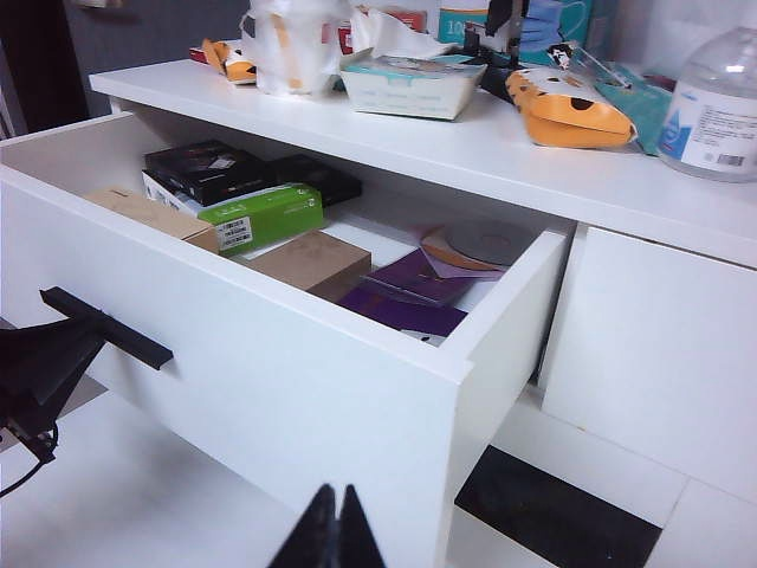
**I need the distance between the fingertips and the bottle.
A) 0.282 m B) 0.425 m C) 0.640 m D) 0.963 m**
B

